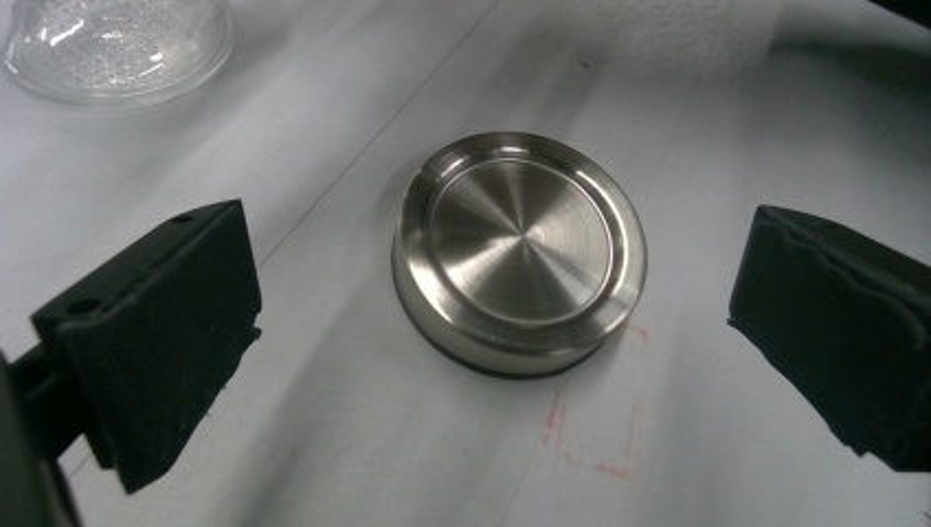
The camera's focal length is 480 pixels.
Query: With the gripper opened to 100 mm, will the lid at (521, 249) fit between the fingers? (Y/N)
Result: Y
